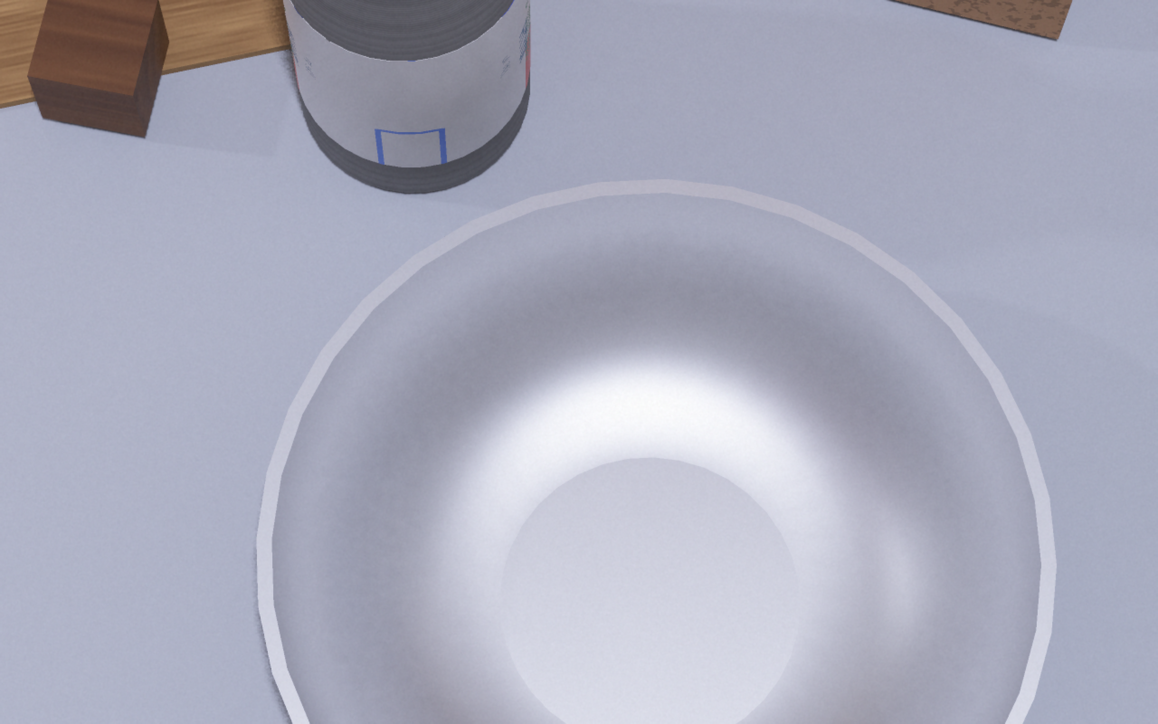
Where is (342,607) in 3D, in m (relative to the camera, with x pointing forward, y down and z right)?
(0.677, 0.050, -0.048)

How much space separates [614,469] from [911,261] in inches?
3.17

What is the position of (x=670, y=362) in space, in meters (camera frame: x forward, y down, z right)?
(0.704, 0.000, 0.019)

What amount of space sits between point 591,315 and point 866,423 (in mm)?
62

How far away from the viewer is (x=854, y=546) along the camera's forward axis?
2.281 ft

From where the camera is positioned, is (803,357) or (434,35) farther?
(803,357)

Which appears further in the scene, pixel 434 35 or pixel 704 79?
pixel 704 79

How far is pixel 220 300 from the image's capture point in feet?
2.349

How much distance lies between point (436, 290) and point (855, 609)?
0.358ft

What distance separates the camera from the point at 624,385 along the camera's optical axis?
2.311 feet

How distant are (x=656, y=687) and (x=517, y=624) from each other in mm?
31

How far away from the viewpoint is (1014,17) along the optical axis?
0.730 meters

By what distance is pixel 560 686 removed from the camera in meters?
0.686

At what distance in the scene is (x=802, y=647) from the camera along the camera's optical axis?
0.689 meters

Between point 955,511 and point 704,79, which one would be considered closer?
point 955,511

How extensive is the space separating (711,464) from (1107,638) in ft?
0.295

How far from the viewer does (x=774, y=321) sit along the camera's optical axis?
2.289 ft

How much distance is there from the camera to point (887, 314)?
26.94 inches

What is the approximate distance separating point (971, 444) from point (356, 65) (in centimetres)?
14.6

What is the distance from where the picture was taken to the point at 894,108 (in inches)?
28.82

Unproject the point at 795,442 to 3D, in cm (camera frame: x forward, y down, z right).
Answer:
(70.1, 1.7, 4.6)
